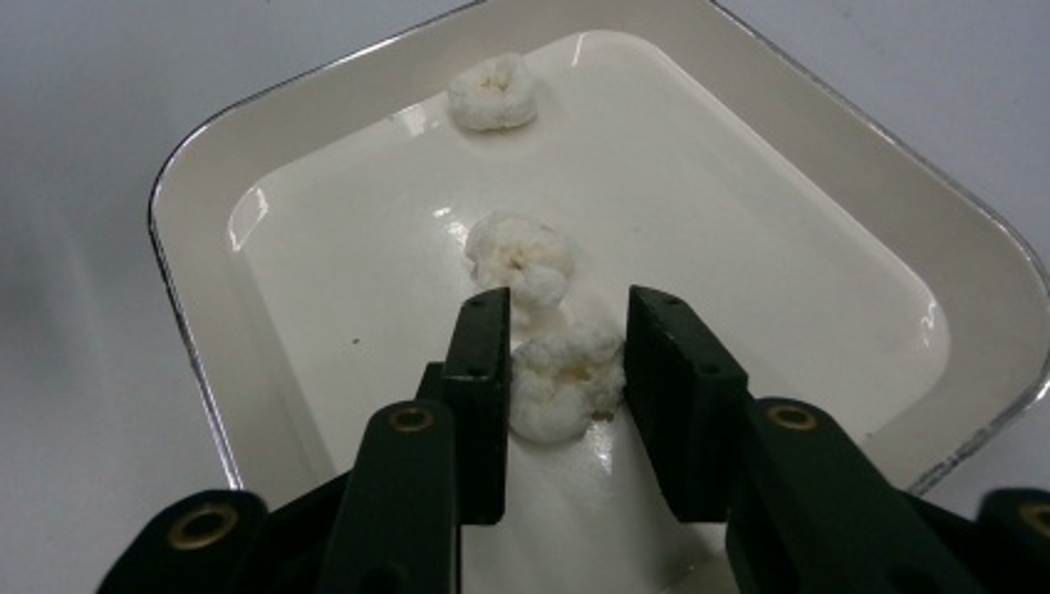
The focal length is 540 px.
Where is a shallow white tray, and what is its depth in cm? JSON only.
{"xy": [726, 191], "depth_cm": 13.4}
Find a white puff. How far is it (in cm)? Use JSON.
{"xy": [491, 90], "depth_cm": 14.3}
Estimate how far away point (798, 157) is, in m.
0.135
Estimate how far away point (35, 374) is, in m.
0.122
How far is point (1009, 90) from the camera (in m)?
0.149
